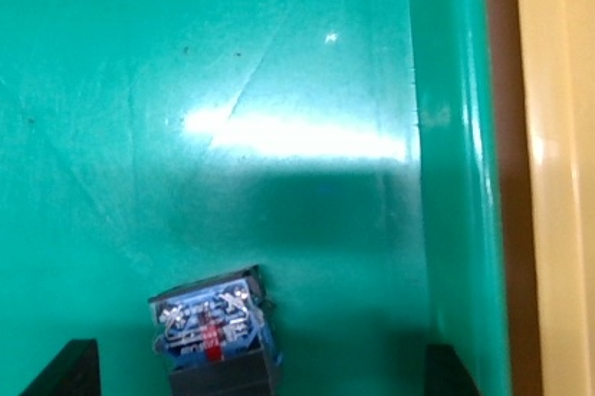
Q: Tell the distance of the fingers tips to the green tray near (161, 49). Report lengths in meters. Digits only.
A: 0.117
